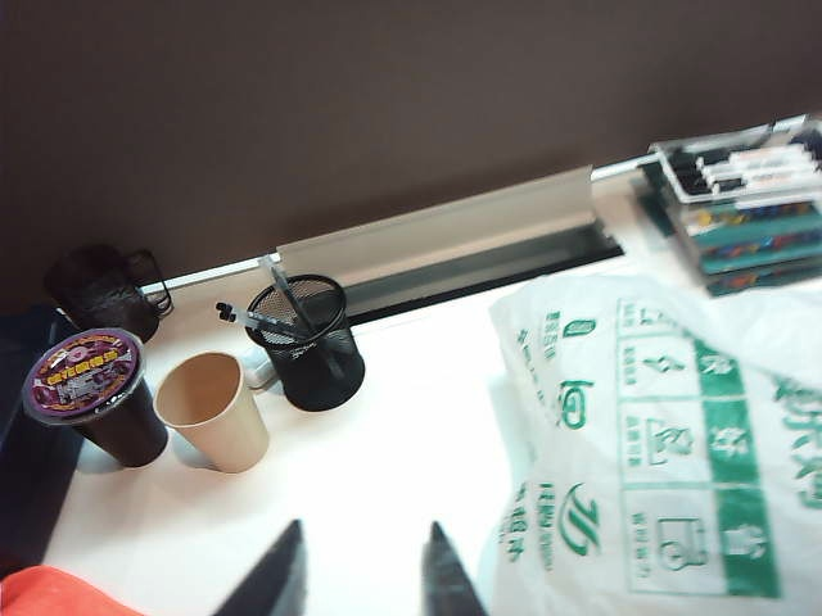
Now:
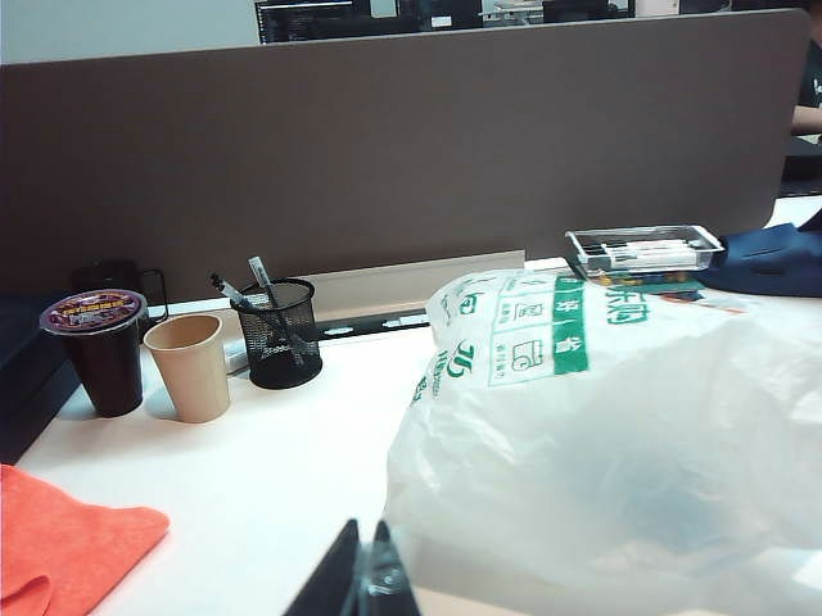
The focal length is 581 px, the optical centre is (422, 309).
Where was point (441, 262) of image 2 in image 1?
[486, 196]
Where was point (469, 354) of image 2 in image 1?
[591, 516]
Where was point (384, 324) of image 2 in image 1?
[422, 290]
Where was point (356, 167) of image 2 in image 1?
[368, 92]
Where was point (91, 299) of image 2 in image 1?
[77, 352]
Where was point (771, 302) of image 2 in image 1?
out of view
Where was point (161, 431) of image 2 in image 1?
[198, 488]
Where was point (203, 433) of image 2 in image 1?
[248, 487]
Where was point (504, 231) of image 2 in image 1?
[562, 143]
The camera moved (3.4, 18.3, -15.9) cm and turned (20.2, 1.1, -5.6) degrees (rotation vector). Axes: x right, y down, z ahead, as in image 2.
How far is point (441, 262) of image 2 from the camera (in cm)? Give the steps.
Same point in image 1: (486, 196)
Lens distortion: small
Without the rotation = (486, 196) rotated by (-20.2, -1.1, 5.6) degrees = (475, 409)
Parallax in y = 409 − 262 = 147 px
Pixels from centre = 409 − 309 = 100 px
Depth = (focal length × move down − pixels from centre × move ahead) / parallax = (581 × 18.3 − 100 × (-15.9)) / 147 = (10632.3 − (-1590)) / 147 = 12222.3 / 147 = 83.1 cm
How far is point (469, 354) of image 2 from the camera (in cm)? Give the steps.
Same point in image 1: (591, 516)
Lens distortion: small
Without the rotation = (591, 516) rotated by (-20.2, -1.1, 5.6) degrees = (579, 811)
Parallax in y = 811 − 354 = 457 px
Pixels from centre = 811 − 309 = 502 px
Depth = (focal length × move down − pixels from centre × move ahead) / parallax = (581 × 18.3 − 502 × (-15.9)) / 457 = (10632.3 − (-7981.8)) / 457 = 18614.1 / 457 = 40.7 cm
